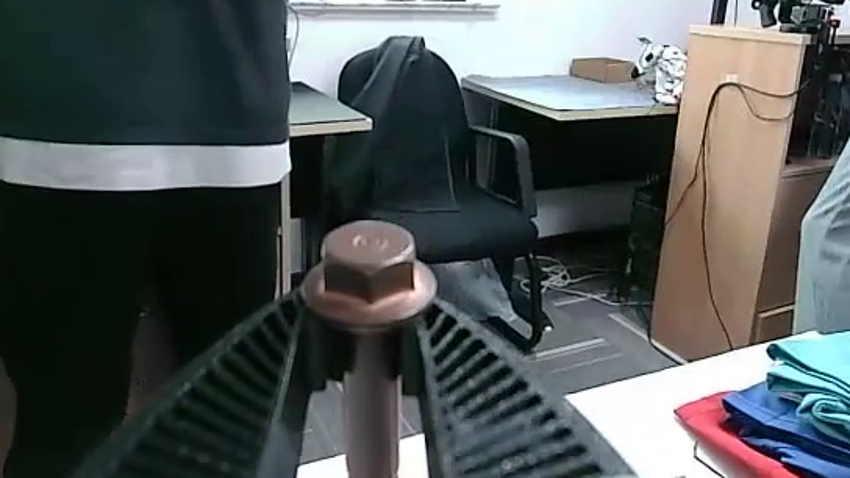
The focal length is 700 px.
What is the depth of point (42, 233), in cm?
84.9
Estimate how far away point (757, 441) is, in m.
0.54
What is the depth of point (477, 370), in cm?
10.5
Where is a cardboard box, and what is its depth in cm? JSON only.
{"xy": [603, 71], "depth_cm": 269.9}
